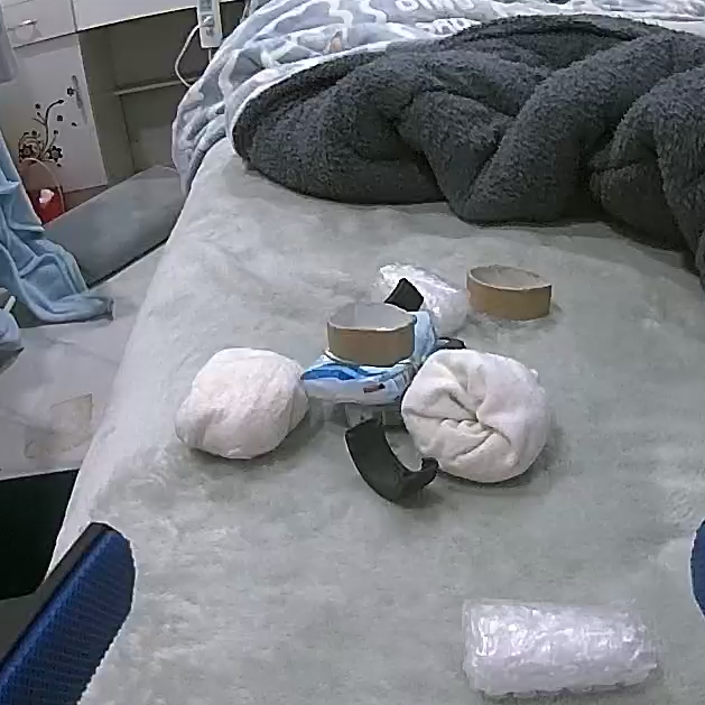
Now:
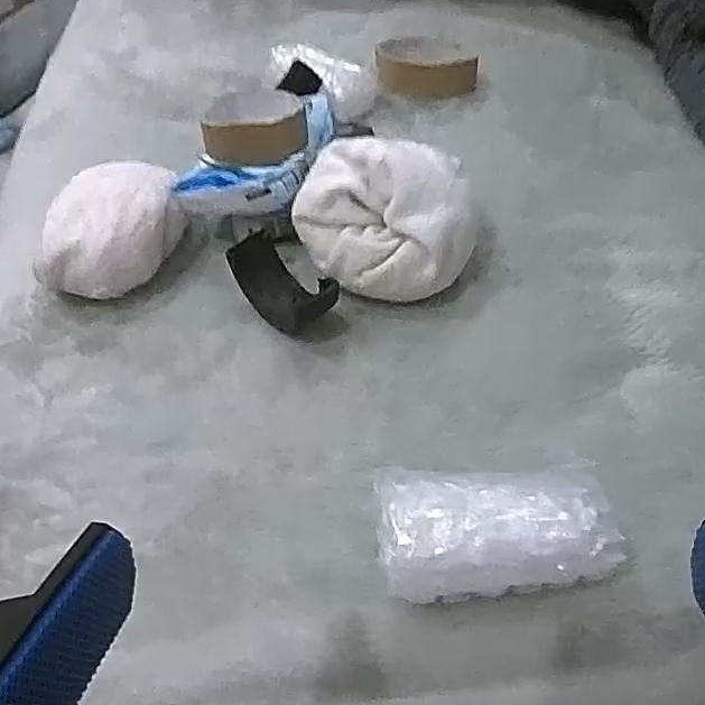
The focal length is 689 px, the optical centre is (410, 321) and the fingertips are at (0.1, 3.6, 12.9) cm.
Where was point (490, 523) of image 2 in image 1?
[554, 635]
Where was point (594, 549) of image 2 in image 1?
[632, 657]
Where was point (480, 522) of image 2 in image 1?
[547, 634]
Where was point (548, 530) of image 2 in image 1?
[598, 641]
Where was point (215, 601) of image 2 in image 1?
[321, 700]
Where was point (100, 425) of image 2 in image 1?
[228, 558]
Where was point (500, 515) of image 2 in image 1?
[562, 630]
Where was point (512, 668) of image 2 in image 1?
out of view
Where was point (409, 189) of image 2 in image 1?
[498, 393]
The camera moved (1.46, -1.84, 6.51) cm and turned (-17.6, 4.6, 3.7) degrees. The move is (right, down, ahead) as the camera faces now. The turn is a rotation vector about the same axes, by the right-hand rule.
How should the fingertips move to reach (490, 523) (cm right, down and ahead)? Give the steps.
In image 1: (554, 635)
Lens distortion: too large to triangulate
Depth ≈ 17.3 cm
Right of the camera ≈ 2.1 cm
Down from the camera ≈ 5.3 cm
Offset = (right, down, depth) - fingertips = (2.1, 5.3, 17.3) - (0.1, 3.6, 12.9) = (2.0, 1.7, 4.4) cm
Is that point where the fingertips would close? no
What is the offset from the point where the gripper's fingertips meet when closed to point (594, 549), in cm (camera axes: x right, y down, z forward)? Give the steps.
In image 1: (632, 657)
Lens distortion: too large to triangulate
Depth ≈ 16.9 cm
Right of the camera ≈ 4.8 cm
Down from the camera ≈ 6.0 cm
Offset = (right, down, depth) - fingertips = (4.8, 6.0, 16.9) - (0.1, 3.6, 12.9) = (4.7, 2.4, 4.0) cm
Is that point where the fingertips would close? no
